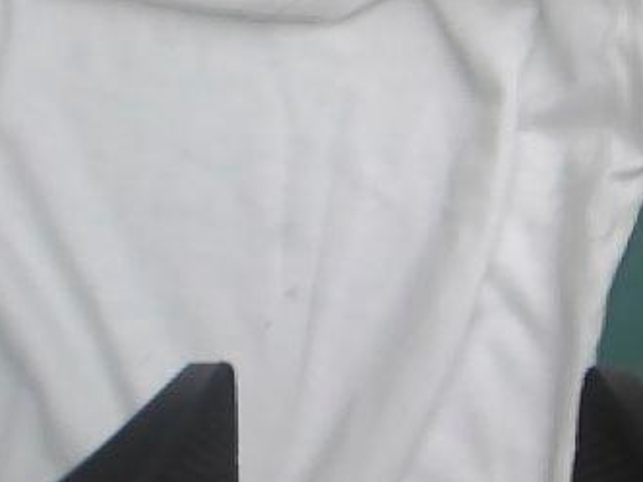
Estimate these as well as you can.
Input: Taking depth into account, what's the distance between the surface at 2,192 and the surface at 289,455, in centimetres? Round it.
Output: about 16 cm
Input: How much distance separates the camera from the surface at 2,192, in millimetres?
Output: about 394 mm
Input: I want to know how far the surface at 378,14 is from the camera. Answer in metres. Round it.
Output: about 0.38 m
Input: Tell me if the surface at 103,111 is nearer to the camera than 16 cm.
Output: no
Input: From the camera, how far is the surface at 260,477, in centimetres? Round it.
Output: about 35 cm
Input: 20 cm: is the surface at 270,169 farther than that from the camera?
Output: yes
